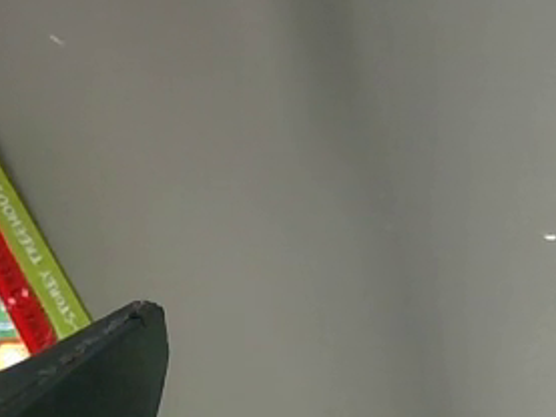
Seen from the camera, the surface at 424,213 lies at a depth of 0.329 metres.
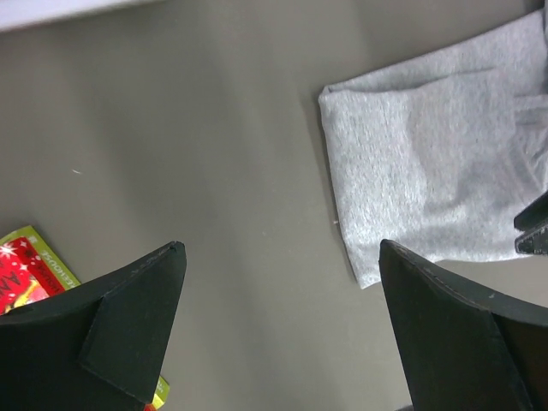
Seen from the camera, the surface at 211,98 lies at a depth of 0.284 metres.
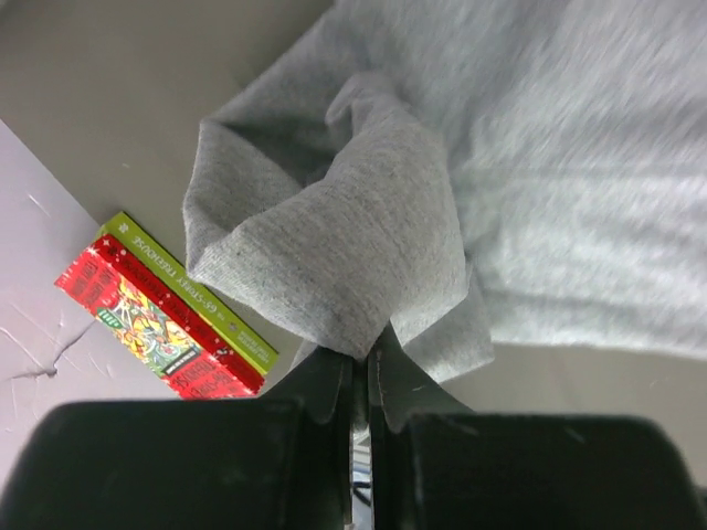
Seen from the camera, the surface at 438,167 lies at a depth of 0.151 metres.
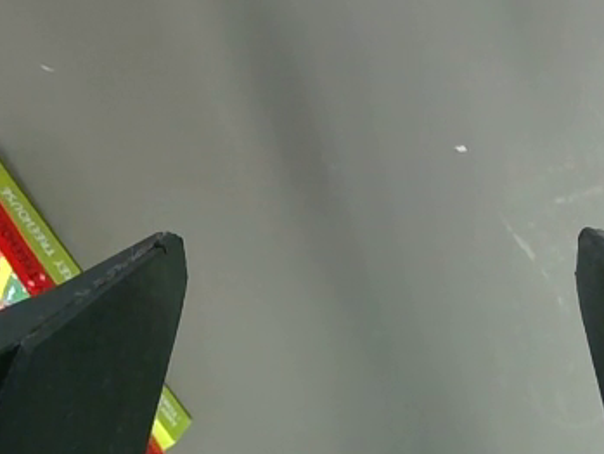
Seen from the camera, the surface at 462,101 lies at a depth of 0.328 metres.
